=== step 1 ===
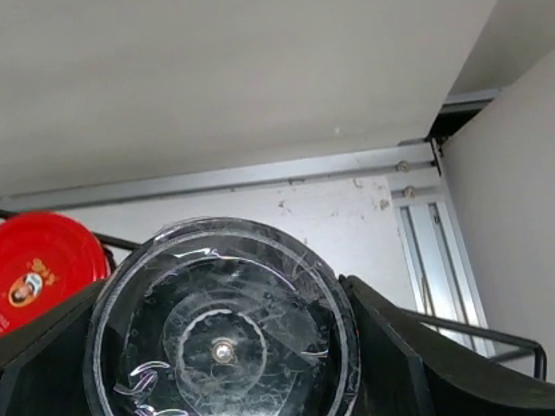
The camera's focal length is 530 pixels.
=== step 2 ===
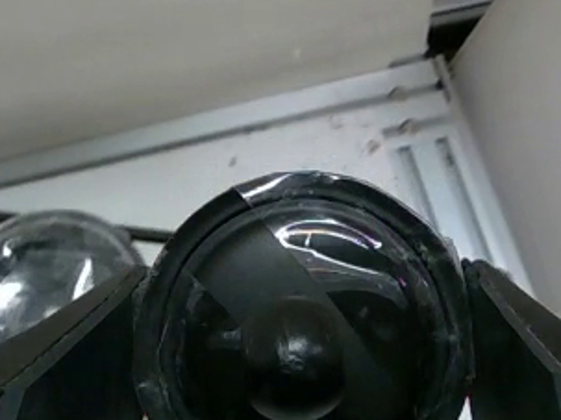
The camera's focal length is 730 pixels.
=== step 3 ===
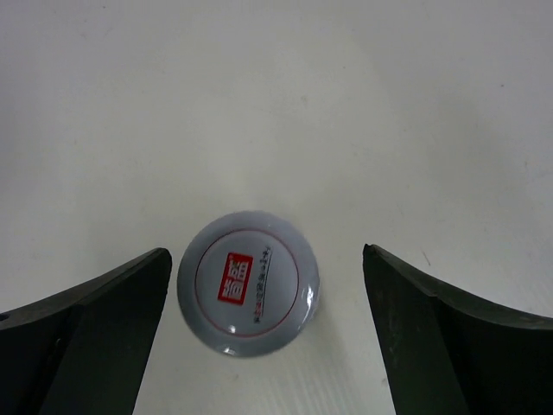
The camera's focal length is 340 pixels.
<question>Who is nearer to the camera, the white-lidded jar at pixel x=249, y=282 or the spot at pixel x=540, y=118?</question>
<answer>Pretty sure it's the white-lidded jar at pixel x=249, y=282.</answer>
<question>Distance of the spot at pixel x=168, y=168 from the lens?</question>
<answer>Roughly 26.4 centimeters.</answer>
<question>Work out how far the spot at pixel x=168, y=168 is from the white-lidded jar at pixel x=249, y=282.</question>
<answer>It's about 15.8 centimeters.</answer>
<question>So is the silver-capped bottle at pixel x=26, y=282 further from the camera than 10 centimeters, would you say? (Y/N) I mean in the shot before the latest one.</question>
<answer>Y</answer>
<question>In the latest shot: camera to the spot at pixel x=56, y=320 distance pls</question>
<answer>It's about 7.4 centimeters away.</answer>
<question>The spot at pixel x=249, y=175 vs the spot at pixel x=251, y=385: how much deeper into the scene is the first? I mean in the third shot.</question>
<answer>Approximately 4.0 centimeters.</answer>
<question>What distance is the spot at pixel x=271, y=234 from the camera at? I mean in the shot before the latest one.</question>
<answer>The depth is 13.0 centimeters.</answer>
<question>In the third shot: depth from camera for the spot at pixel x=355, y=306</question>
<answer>Maybe 22.0 centimeters.</answer>
